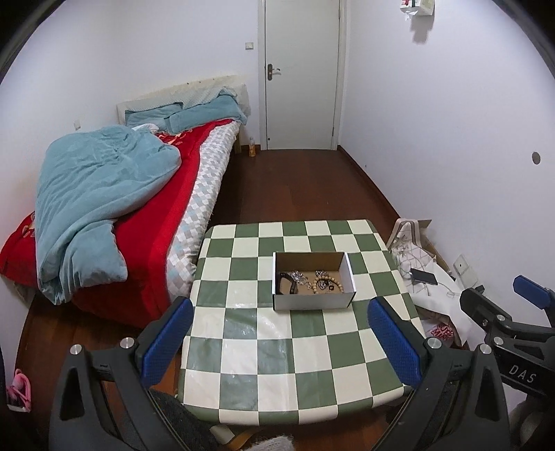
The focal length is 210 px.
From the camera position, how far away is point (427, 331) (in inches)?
27.46

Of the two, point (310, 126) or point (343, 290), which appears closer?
point (343, 290)

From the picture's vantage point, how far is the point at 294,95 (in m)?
1.999

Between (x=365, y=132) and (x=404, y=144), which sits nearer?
(x=404, y=144)

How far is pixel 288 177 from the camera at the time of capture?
1.923 metres

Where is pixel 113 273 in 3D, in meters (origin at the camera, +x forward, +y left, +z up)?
(0.450, 0.459, -0.105)

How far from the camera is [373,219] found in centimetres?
147.5

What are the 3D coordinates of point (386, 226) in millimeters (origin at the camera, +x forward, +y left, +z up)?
(1427, -794, 69)

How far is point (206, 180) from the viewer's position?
3.039 ft

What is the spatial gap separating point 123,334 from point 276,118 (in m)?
2.434

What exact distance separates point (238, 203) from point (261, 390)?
1.406m

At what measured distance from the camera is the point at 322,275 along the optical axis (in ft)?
1.791

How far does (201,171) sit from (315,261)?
740mm

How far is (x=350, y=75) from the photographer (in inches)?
67.72

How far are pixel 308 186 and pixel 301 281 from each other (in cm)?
138.6

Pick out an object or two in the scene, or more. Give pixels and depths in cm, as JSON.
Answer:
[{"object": "open cardboard box", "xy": [314, 282], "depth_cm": 53.1}, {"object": "checkered bench", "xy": [295, 347], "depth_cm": 40.9}]

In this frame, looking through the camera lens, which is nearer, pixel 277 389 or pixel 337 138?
pixel 277 389

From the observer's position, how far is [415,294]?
0.768m
